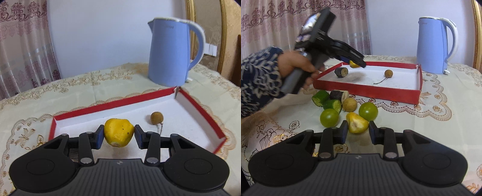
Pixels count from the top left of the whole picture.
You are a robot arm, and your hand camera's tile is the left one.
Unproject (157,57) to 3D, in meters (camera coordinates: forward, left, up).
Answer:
(0.334, -0.123, 0.140)

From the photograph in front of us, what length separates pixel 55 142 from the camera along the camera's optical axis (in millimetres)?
77

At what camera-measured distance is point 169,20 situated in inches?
9.70

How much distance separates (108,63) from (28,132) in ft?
2.978

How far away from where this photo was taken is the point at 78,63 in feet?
3.412

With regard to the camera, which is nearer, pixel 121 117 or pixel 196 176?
pixel 196 176

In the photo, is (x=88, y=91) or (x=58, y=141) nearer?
(x=58, y=141)

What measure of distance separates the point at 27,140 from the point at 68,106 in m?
0.153

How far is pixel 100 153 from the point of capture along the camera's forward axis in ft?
0.585

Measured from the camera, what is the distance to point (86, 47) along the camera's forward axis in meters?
0.934

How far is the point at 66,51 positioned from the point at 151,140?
1.167m

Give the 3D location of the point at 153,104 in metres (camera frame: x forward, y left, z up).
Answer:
(0.273, -0.085, -0.010)

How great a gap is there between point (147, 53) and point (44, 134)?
0.933 m

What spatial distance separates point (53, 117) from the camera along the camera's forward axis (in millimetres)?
216

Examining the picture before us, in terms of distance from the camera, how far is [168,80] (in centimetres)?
35.2

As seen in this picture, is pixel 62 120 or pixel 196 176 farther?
pixel 62 120

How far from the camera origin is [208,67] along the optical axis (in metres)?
0.695
